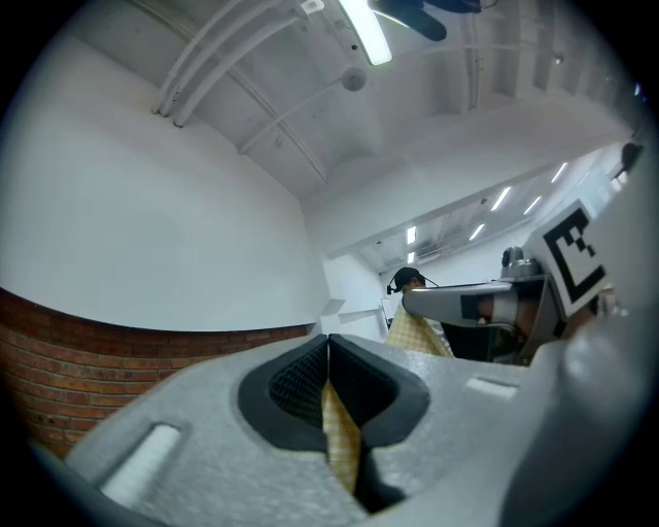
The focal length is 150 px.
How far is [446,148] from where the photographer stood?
53.43 inches

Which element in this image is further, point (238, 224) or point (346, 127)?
point (346, 127)

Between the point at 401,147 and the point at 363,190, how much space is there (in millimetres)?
803

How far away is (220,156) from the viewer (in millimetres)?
1015

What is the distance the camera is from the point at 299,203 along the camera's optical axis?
210.4 centimetres

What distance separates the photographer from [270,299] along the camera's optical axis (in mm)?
1100

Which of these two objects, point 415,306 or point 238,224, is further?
point 238,224

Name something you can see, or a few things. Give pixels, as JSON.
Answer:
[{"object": "cloth", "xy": [339, 437]}]

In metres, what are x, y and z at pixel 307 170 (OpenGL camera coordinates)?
(-0.268, 1.115, -1.737)

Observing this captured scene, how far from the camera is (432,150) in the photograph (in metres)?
1.431

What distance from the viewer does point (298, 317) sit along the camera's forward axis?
1.296 metres

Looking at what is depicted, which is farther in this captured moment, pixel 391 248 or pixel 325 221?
pixel 391 248

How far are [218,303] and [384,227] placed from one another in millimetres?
1542

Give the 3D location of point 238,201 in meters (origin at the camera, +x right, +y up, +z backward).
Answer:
(-0.731, 0.483, -1.102)

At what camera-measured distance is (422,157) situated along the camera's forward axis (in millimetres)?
1476

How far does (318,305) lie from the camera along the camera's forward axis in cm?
153.8

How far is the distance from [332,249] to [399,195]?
0.961m

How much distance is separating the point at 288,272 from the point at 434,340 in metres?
1.367
